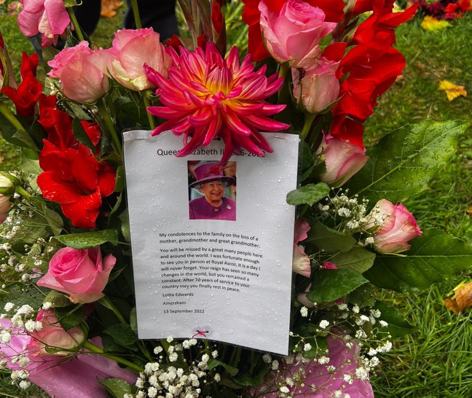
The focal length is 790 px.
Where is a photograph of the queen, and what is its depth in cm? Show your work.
Position in the image: (212, 191)
Endpoints: (209, 161), (214, 219)
Size in pixels = sqrt((214 - 209)**2 + (219 - 161)**2) = 58 px
Actual size ~ 5.2 cm
Depth = focal length * actual size / size in pixels = 790 * 5.2 / 58 = 70.8 cm
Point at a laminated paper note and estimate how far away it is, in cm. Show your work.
Position in the image: (213, 240)
Endpoints: (180, 138), (235, 343)
Size in pixels = sqrt((235 - 180)**2 + (343 - 138)**2) = 212 px
Actual size ~ 19.5 cm
Depth = focal length * actual size / size in pixels = 790 * 19.5 / 212 = 72.7 cm
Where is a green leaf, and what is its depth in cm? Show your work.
Position in the image: (407, 160)
Endpoints: (350, 193), (466, 122)
Size in pixels = sqrt((466 - 350)**2 + (193 - 122)**2) = 136 px
Actual size ~ 13.5 cm
Depth = focal length * actual size / size in pixels = 790 * 13.5 / 136 = 78.4 cm
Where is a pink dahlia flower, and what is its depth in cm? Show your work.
Position in the image: (215, 101)
Endpoints: (148, 77), (288, 125)
Size in pixels = sqrt((288 - 148)**2 + (125 - 77)**2) = 148 px
Actual size ~ 12.1 cm
Depth = focal length * actual size / size in pixels = 790 * 12.1 / 148 = 64.6 cm
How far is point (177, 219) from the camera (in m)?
0.728
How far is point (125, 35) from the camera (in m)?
0.658
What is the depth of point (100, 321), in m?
0.811
